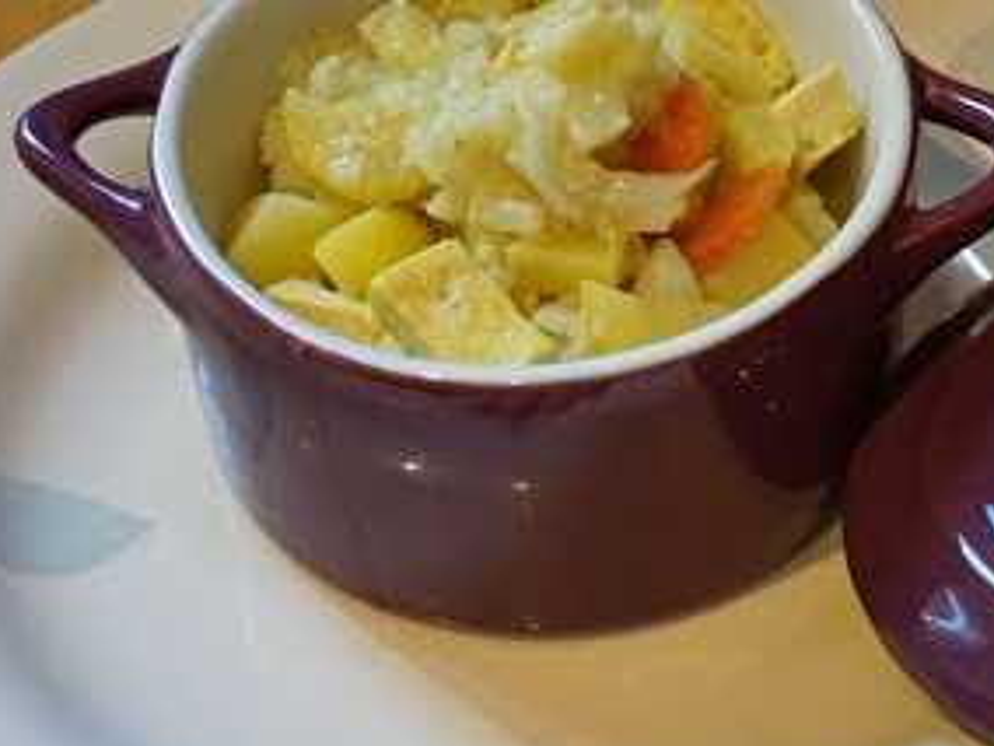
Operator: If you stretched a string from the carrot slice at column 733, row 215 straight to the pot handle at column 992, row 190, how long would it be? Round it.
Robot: ~0.04 m
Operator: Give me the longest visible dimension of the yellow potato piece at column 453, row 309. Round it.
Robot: ~0.03 m
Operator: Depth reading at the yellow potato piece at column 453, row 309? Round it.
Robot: ~0.49 m
